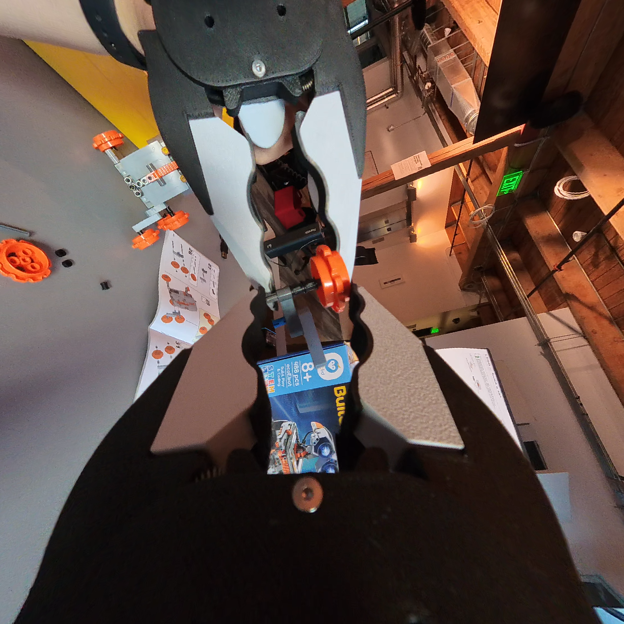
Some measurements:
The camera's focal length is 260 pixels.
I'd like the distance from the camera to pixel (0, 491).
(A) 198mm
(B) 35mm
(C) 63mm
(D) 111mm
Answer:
(A) 198mm
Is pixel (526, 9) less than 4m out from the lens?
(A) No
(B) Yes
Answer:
(B) Yes
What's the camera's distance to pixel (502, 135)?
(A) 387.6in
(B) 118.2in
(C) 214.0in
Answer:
(B) 118.2in
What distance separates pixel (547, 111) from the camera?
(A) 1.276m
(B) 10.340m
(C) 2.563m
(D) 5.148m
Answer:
(C) 2.563m
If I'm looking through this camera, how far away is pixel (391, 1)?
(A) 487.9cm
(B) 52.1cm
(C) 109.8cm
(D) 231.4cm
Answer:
(A) 487.9cm
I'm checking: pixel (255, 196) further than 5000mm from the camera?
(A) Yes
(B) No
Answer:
(B) No
